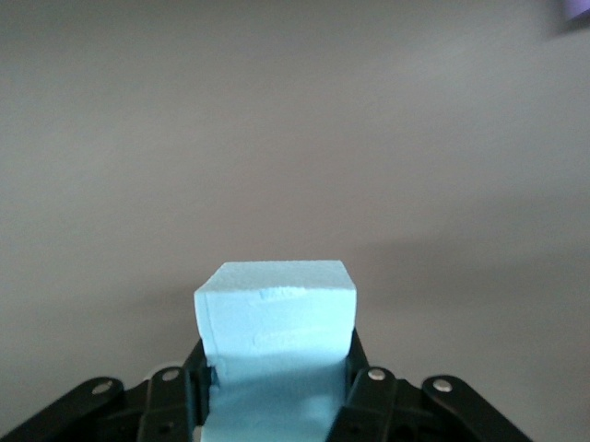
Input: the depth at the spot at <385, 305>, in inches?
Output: 14
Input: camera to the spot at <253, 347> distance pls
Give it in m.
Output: 0.13
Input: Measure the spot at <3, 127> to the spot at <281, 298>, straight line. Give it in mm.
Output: 362
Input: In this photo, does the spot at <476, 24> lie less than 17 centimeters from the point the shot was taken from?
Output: No
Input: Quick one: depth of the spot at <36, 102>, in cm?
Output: 33
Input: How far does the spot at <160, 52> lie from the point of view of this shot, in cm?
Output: 32
